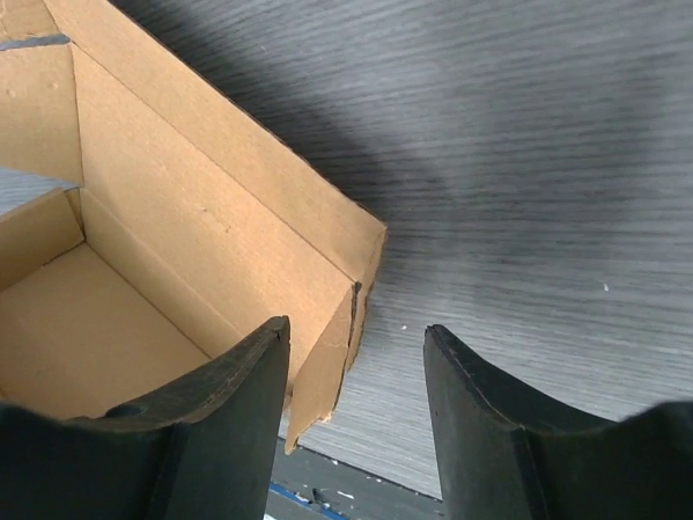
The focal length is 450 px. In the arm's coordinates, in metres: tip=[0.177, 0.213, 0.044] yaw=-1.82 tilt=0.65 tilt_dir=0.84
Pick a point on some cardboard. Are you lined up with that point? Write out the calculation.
Cardboard: pixel (196, 232)
Where the gripper would land if lowered vertically: (403, 287)
Gap right in the picture ≈ -0.110 m
Gap up in the picture ≈ -0.005 m, ignoring height (the point only appears above the landing spot because of the viewpoint)
Picture right, in the arm's axes = (cos(yaw), sin(yaw)) = (cos(-1.82), sin(-1.82)) = (-0.247, -0.969)
Picture up, in the arm's axes = (-sin(yaw), cos(yaw)) = (0.969, -0.247)
Move = gap right * picture right + gap up * picture up = -0.110 * (-0.247, -0.969) + (-0.005) * (0.969, -0.247) = (0.022, 0.108) m
Target = tip + move = (0.177, 0.213) + (0.022, 0.108) = (0.199, 0.321) m
Distance to move = sqrt(0.022^2 + 0.108^2) = 0.110 m
Lined up (within 0.02 m)? 0.110 >= 0.02, so no
